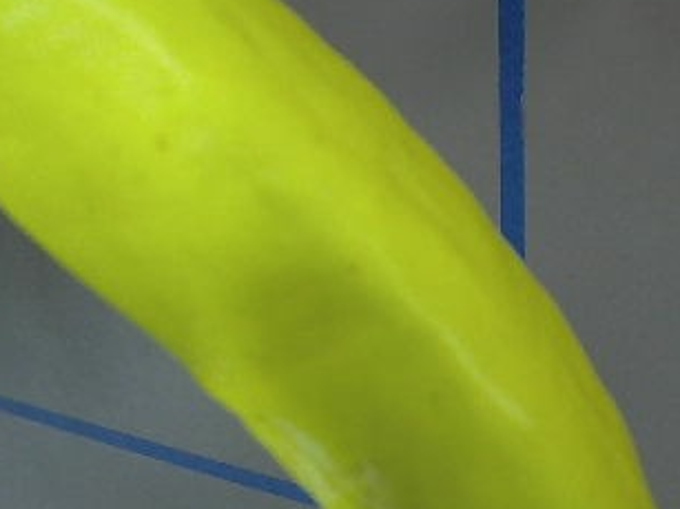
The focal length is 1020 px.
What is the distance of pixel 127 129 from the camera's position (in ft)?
0.344

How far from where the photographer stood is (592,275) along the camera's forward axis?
1.243 ft

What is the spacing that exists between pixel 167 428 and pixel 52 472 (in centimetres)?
10.5

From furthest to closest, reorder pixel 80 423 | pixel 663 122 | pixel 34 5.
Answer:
pixel 80 423 → pixel 663 122 → pixel 34 5

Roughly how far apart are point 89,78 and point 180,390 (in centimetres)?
43.5

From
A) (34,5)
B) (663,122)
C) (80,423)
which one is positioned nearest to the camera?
(34,5)

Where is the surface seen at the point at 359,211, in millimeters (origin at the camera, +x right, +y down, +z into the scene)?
(2, -5, 109)

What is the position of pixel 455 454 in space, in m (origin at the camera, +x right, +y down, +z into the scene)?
(0.013, 0.022, 0.113)

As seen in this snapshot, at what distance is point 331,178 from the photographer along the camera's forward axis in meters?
0.109

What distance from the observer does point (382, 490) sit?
117mm

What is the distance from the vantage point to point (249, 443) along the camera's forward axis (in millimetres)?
516

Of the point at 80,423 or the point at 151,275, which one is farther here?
the point at 80,423

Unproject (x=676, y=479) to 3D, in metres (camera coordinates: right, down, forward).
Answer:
(0.131, 0.088, 0.394)

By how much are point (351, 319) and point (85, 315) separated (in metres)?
0.454

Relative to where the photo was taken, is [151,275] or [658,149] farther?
[658,149]

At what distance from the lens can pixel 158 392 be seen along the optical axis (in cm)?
53.8

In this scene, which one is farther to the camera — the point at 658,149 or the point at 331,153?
the point at 658,149

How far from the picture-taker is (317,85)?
0.114 meters

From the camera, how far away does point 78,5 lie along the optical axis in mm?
105

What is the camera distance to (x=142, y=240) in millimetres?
108

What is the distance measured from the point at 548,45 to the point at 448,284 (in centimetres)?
25.9

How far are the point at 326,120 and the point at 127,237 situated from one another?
24mm

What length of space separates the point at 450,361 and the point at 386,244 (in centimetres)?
1.4
